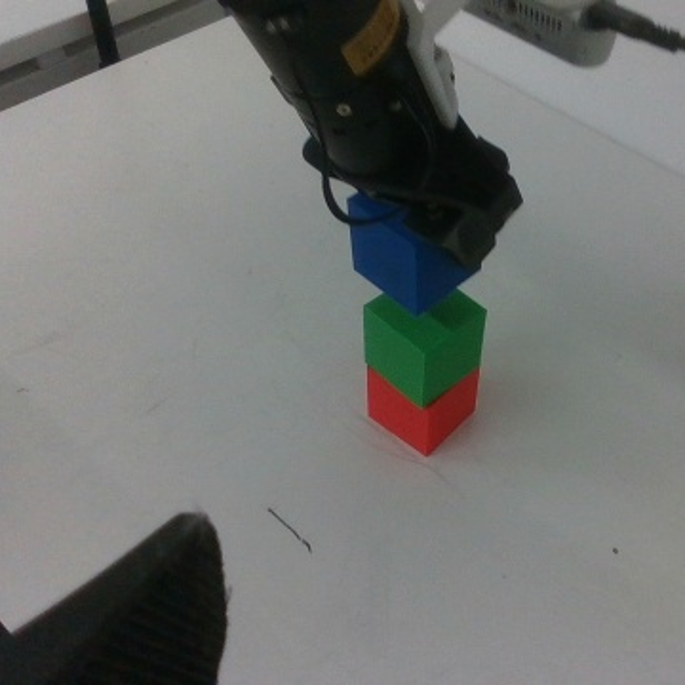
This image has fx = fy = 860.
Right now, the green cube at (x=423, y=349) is 353 mm from the gripper tips.
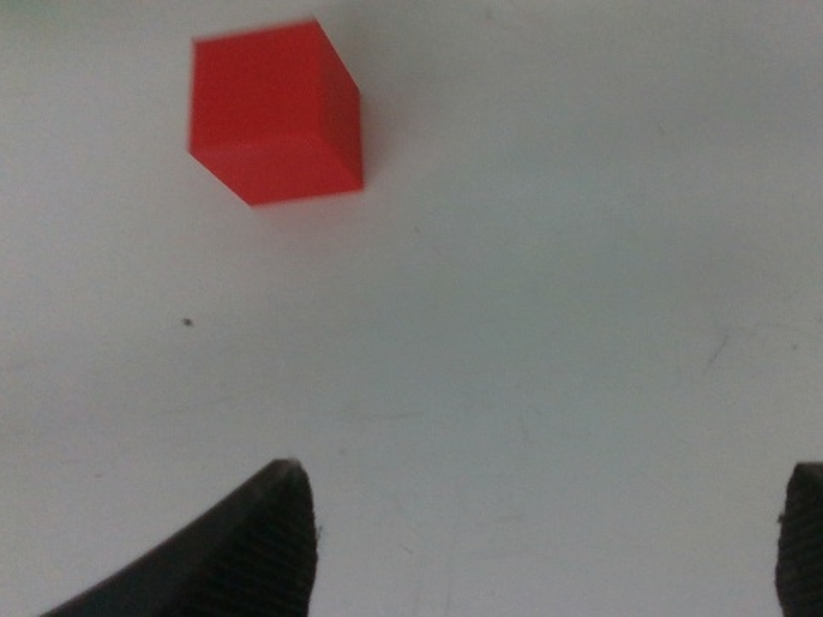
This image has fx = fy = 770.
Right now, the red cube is 220 mm from the gripper tips.
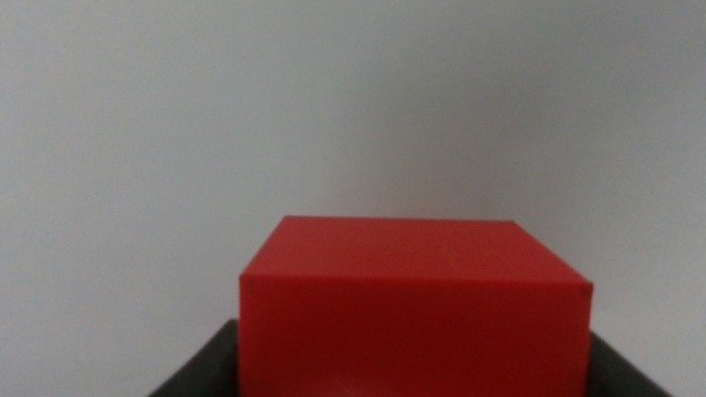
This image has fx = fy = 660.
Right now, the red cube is 24 mm from the gripper tips.
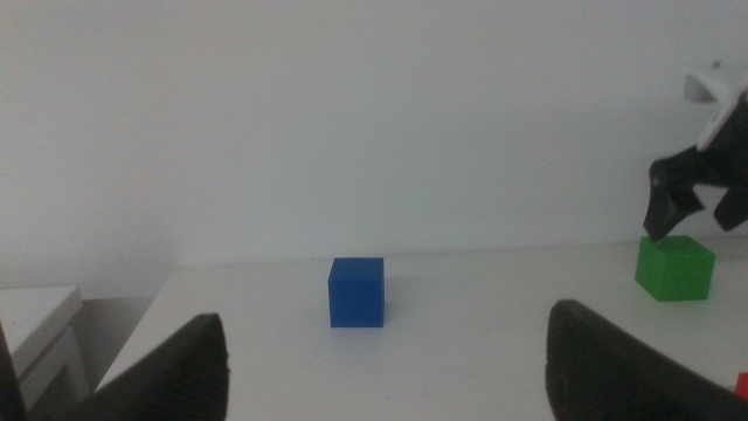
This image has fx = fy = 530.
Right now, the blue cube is 389 mm from the gripper tips.
